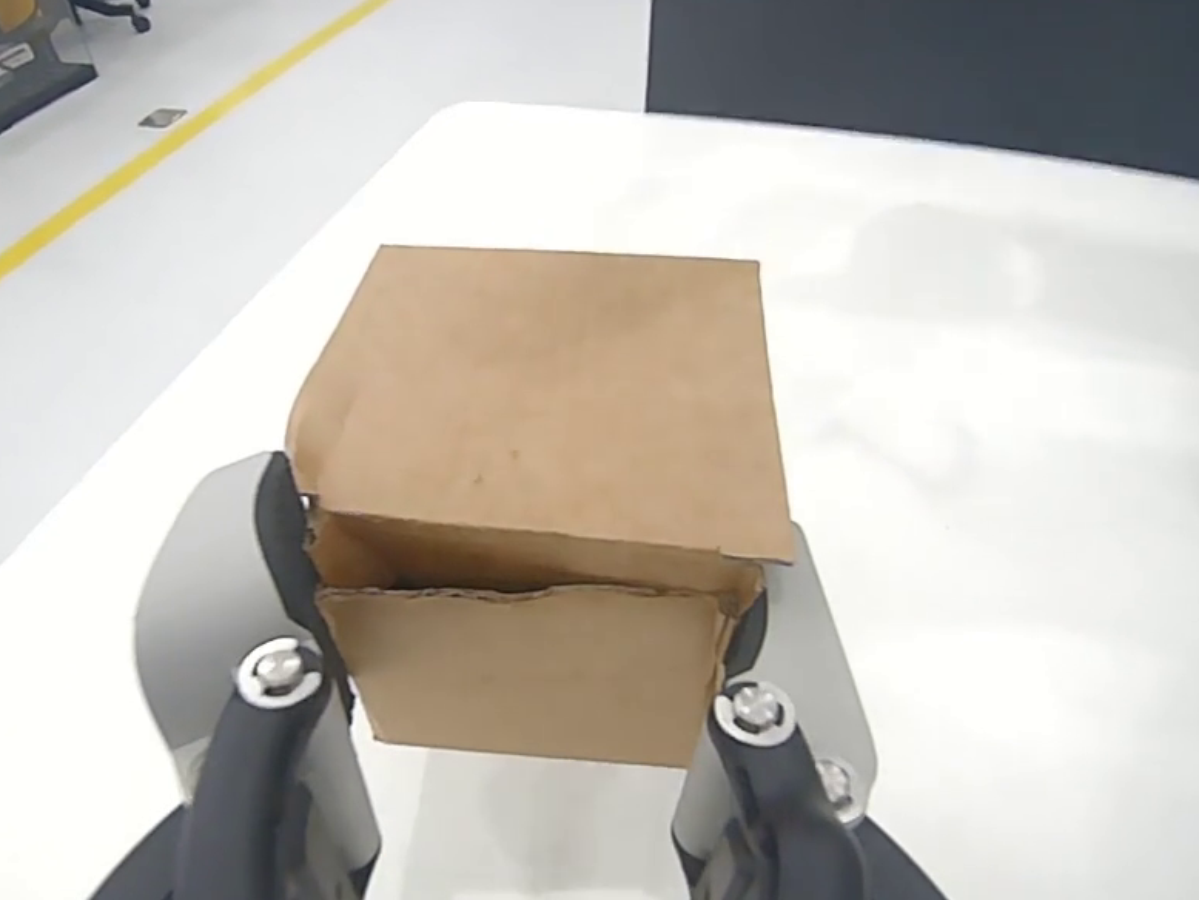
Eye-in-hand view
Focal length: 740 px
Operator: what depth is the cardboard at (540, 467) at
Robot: 11.4 centimeters
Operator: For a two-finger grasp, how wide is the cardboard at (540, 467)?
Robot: 7.2 centimeters
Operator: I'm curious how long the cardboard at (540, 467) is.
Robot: 10.2 centimeters
